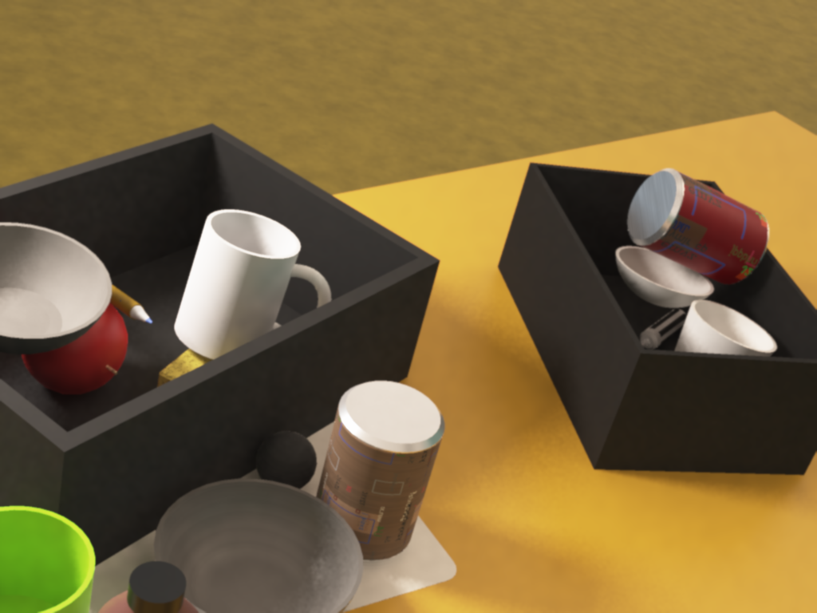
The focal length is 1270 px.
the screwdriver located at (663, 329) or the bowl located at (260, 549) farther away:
the screwdriver
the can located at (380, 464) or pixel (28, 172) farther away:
pixel (28, 172)
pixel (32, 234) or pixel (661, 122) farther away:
pixel (661, 122)
